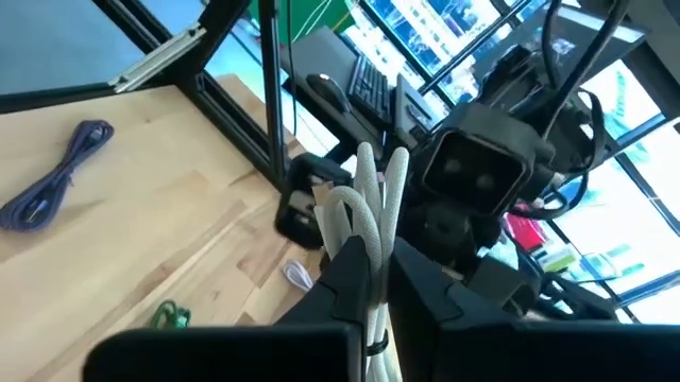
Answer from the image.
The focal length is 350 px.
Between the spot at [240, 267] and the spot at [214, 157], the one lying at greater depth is the spot at [214, 157].
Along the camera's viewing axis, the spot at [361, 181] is 3.9 in out.
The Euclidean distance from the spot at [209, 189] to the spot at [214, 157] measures 2.7 in.
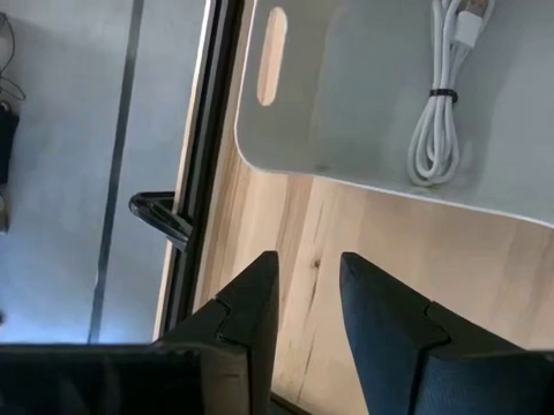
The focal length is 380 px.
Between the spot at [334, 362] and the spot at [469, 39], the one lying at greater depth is the spot at [334, 362].
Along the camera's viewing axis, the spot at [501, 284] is 8.6 in out.
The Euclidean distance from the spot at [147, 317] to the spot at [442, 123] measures 66.3 in.
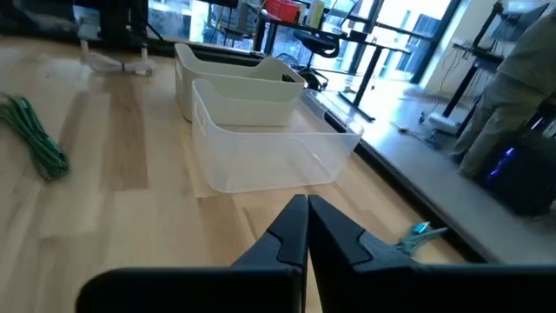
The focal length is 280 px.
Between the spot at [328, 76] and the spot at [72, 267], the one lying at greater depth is the spot at [328, 76].
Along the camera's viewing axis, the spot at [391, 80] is 180.1 in out.
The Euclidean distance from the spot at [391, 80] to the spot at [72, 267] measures 195.1 in.
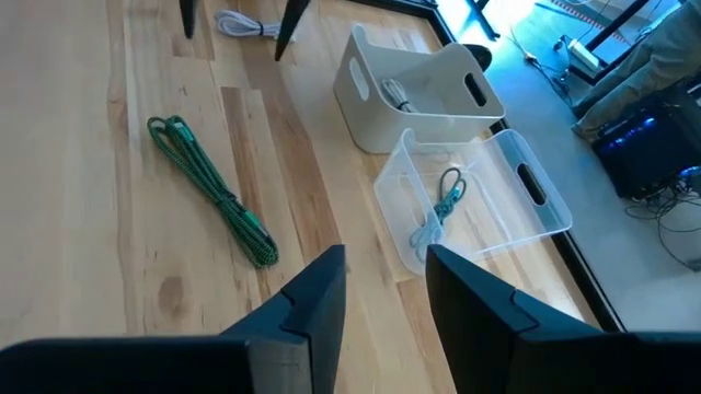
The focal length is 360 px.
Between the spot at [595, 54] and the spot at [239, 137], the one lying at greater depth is the spot at [595, 54].
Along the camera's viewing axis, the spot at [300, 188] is 14.4 in out.
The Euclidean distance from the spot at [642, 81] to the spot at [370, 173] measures 108.1 in.
